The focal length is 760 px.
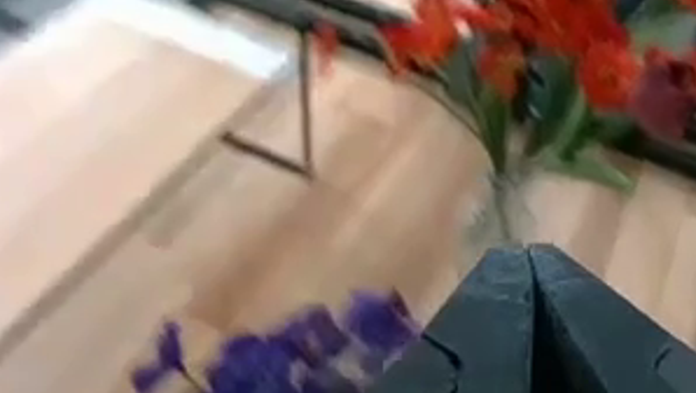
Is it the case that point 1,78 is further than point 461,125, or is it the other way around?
point 461,125

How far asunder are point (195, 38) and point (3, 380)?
29.5 cm

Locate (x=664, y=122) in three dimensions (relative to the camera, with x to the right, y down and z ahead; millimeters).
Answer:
(176, -41, 400)

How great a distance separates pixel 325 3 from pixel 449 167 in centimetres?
29.2

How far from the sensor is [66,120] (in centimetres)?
57.5

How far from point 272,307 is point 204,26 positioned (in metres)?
0.242

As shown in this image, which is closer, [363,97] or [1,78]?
[1,78]

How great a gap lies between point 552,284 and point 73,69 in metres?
0.584

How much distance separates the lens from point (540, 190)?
2.430ft

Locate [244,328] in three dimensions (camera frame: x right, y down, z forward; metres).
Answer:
(-0.080, 0.105, 0.634)

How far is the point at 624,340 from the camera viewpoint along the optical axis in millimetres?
73

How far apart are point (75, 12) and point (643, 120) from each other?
1.572 ft

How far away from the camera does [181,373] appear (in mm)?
605

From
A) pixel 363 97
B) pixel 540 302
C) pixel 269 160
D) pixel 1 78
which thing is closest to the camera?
pixel 540 302

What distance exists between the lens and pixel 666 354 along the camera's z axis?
70mm

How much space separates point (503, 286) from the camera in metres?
0.088

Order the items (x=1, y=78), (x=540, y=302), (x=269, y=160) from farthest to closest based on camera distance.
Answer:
(x=269, y=160) > (x=1, y=78) > (x=540, y=302)

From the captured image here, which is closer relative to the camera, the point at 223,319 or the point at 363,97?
the point at 223,319

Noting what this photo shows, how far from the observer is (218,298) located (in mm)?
652

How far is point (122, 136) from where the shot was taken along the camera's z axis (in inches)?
22.31

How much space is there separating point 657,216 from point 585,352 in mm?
708

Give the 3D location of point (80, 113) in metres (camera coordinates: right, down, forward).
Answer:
(-0.190, -0.061, 0.580)

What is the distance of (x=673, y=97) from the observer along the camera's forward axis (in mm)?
391
